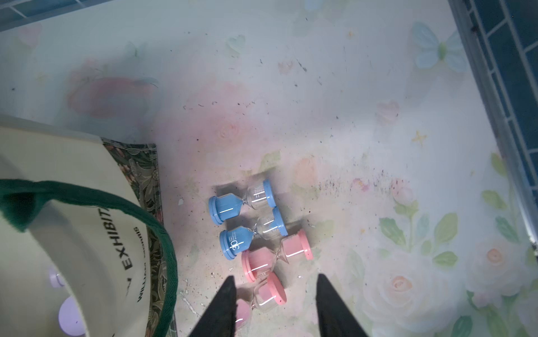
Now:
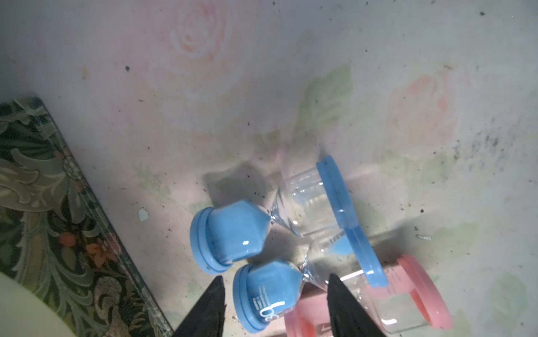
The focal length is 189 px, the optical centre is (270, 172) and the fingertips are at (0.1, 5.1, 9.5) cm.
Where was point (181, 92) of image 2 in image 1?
[216, 150]
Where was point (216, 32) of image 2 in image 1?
[234, 133]
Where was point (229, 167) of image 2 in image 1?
[228, 182]
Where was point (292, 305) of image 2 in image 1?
[246, 247]
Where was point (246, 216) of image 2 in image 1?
[232, 198]
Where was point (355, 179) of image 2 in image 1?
[281, 194]
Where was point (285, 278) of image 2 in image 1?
[245, 232]
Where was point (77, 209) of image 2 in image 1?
[148, 195]
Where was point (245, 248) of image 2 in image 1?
[231, 212]
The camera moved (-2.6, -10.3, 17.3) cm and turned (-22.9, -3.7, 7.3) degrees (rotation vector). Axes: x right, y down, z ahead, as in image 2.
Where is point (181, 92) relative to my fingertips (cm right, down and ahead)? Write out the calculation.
In image 1: (216, 150)
Lens distortion: small
With the camera's turn undone = (216, 150) rotated by (22.9, 3.7, -7.3) degrees = (215, 74)
Shift in x = 215 - 181 = 34 px
Pixels from centre = 215 - 270 = -55 px
Depth = (focal length · move right - pixels from centre · move ahead) / shift = (189 · (-2.6) - (-55) · 17.3) / 34 = (-491.4 - (-951.5)) / 34 = 460.1 / 34 = 13.5 cm
Right of the camera ≈ -6.4 cm
Down from the camera ≈ -5.4 cm
Offset = (right, down, depth) - fingertips = (-6.4, -5.4, 13.5) - (0.1, 5.1, 9.5) = (-6.5, -10.5, 4.0) cm
If I closed now, would that point be between the fingertips? no
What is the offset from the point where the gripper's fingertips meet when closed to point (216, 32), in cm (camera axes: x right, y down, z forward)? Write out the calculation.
In image 1: (234, 133)
Lens distortion: small, but non-square pixels can throw off triangulation
Estimated depth ≈ 12.0 cm
Right of the camera ≈ -3.4 cm
Down from the camera ≈ -8.3 cm
Offset = (right, down, depth) - fingertips = (-3.4, -8.3, 12.0) - (0.1, 5.1, 9.5) = (-3.5, -13.4, 2.5) cm
If I closed now, would that point be between the fingertips? no
